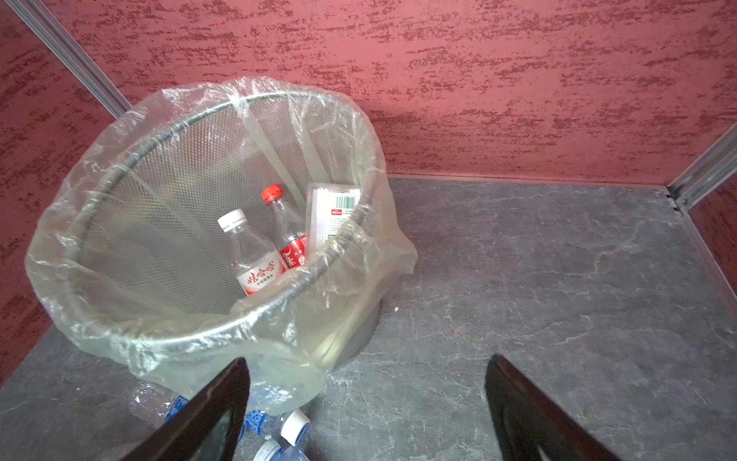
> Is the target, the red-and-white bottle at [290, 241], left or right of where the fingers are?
left
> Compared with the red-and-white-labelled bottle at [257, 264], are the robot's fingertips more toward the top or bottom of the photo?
bottom
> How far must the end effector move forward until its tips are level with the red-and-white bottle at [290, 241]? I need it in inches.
10.1 inches
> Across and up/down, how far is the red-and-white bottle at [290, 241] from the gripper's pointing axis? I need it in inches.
left: 4.0 inches; down: 3.9 inches
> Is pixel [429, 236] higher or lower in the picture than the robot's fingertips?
higher
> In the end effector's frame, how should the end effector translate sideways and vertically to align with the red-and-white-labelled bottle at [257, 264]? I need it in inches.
left: 5.2 inches; down: 4.1 inches
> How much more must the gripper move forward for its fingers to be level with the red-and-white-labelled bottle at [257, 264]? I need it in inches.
8.4 inches
